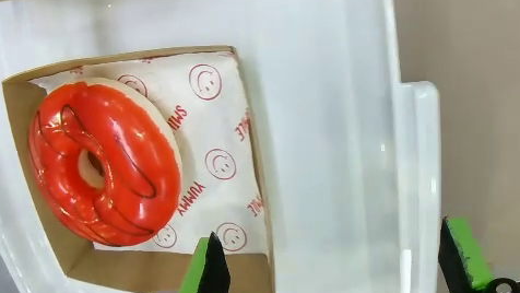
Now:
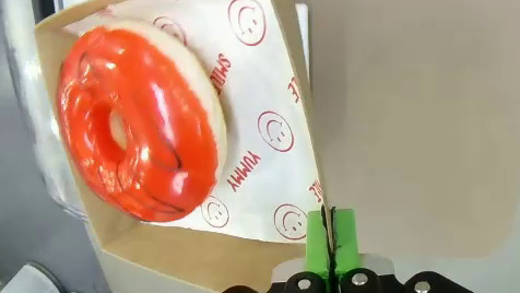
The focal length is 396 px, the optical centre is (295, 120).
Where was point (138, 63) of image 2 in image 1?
moved
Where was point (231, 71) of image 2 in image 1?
moved
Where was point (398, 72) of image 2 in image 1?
out of view
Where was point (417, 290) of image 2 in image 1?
on the gripper
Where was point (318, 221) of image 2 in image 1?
moved
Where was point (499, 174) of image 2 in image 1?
out of view
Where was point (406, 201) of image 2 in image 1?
out of view
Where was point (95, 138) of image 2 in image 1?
moved
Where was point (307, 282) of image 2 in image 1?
on the gripper
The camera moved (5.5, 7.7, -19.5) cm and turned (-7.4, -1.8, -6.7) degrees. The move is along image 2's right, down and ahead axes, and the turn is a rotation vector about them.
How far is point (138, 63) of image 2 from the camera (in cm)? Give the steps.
In image 1: it moved, so can't triangulate
Depth ≈ 13.0 cm
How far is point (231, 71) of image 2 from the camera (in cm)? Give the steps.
In image 1: it moved, so can't triangulate
Depth ≈ 14.9 cm
